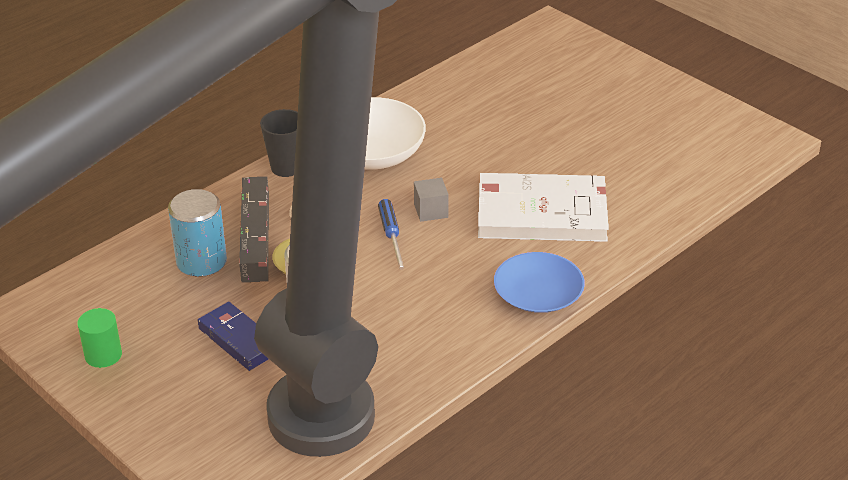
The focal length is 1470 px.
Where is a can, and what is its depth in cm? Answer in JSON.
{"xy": [197, 232], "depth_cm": 207.7}
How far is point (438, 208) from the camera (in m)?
2.221
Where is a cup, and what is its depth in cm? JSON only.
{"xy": [280, 140], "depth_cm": 226.2}
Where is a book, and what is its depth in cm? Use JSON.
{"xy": [542, 207], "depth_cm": 221.7}
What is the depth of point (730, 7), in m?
4.367
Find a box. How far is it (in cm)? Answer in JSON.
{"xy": [233, 334], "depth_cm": 201.1}
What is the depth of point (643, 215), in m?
2.238
